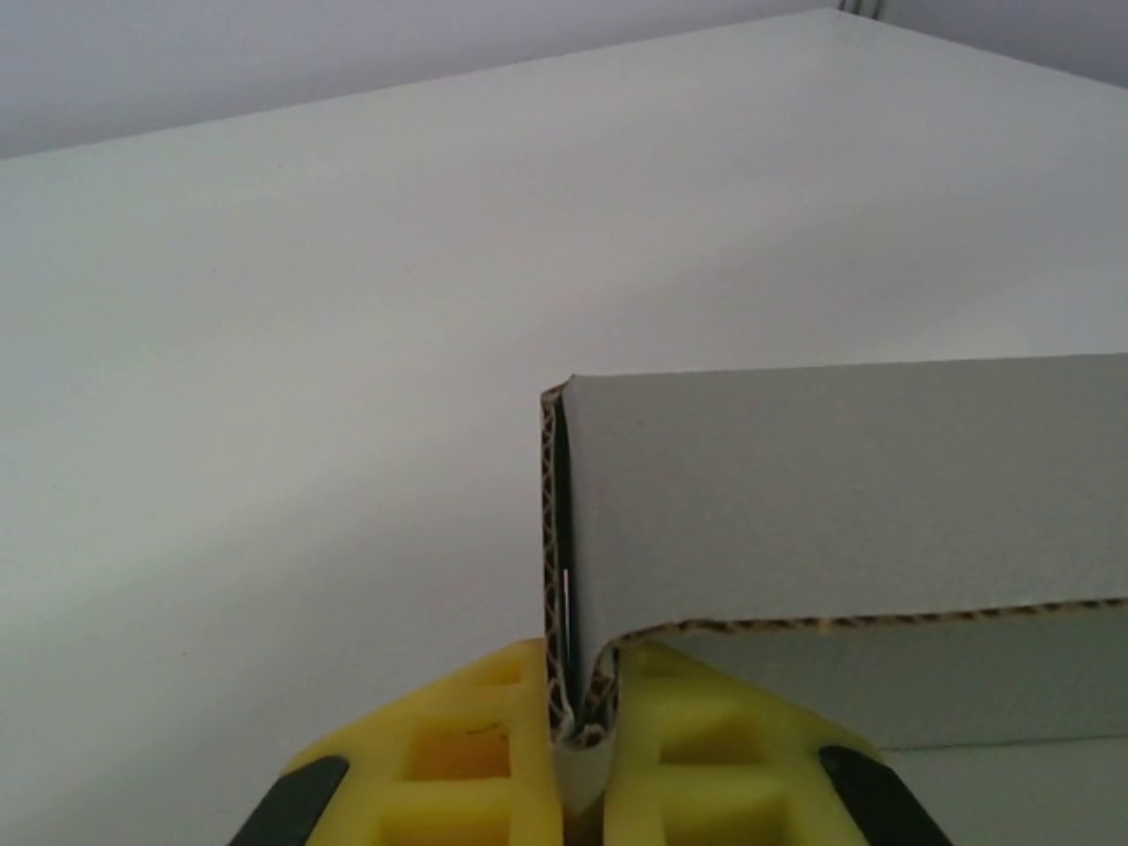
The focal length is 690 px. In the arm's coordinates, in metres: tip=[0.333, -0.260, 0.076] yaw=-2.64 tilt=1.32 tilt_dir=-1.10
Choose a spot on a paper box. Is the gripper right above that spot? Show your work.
Paper box: pixel (883, 541)
Going straight down, the gripper lands at: (572, 679)
Offset right in the image ≈ 0.038 m
Offset up in the image ≈ 0.010 m
Image right, in the arm's axes = (cos(yaw), sin(yaw)) = (cos(-2.64), sin(-2.64)) = (-0.877, -0.481)
Image up, in the arm's axes = (-sin(yaw), cos(yaw)) = (0.481, -0.877)
Move = offset right * image right + offset up * image up = 0.038 * (-0.877, -0.481) + 0.010 * (0.481, -0.877) = (-0.029, -0.027) m
Goal = tip + move = (0.333, -0.260) + (-0.029, -0.027) = (0.304, -0.287) m
Length of the move = sqrt((-0.029)^2 + (-0.027)^2) = 0.040 m
Lined up (within 0.02 m)? 0.040 >= 0.02, so no
